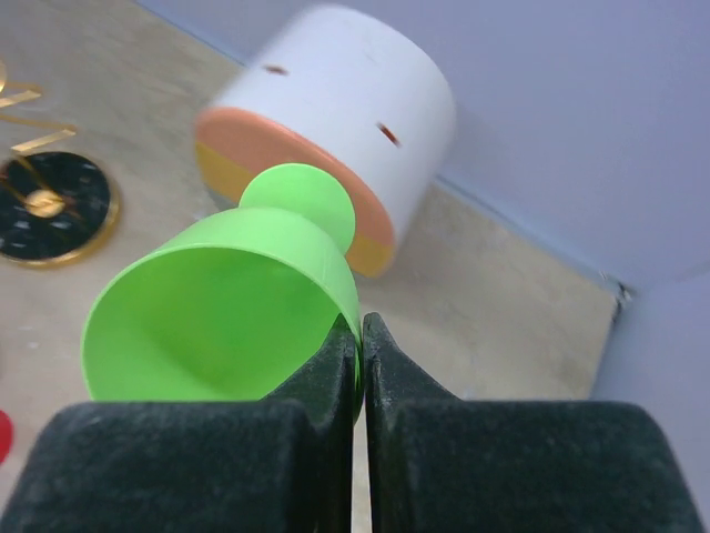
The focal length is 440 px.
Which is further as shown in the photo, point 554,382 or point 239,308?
point 554,382

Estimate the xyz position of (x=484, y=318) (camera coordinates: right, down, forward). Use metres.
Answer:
(0.169, 0.063, 0.604)

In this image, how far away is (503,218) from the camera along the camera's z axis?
0.668 meters

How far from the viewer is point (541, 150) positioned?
556mm

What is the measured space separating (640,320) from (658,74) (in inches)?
14.17

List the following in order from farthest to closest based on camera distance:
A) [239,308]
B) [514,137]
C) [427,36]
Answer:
[514,137] → [427,36] → [239,308]

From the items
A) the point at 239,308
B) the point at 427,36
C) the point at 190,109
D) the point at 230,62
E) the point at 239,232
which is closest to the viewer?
the point at 239,232

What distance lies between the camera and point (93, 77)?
61.4 centimetres

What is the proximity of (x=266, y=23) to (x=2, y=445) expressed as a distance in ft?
1.961

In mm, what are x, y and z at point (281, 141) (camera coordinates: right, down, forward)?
(-66, -106, 354)

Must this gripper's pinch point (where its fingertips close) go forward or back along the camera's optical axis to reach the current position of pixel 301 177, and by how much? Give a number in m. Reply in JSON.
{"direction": "forward", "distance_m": 0.115}

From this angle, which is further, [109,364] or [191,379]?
[191,379]

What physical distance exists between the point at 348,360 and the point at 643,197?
57.4cm

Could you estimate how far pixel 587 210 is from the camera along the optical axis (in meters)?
0.600

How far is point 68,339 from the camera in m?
0.494

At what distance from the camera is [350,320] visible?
120mm

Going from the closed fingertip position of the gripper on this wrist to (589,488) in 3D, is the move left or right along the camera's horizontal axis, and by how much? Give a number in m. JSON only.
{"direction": "right", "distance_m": 0.017}

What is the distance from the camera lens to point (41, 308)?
49.9 cm

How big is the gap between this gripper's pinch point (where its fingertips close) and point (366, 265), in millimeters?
313

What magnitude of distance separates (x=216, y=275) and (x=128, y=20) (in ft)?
2.263

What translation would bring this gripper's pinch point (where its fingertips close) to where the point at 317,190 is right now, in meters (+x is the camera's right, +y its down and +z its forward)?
(-0.026, -0.066, 0.118)

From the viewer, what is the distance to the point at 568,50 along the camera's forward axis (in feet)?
1.448

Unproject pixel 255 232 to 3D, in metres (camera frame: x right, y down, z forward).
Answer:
(-0.031, -0.012, 0.127)

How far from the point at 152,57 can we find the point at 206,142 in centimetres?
35.3

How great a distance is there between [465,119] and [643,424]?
59.3 cm

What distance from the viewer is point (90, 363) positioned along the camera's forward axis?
4.98 inches

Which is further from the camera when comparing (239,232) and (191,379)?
(191,379)
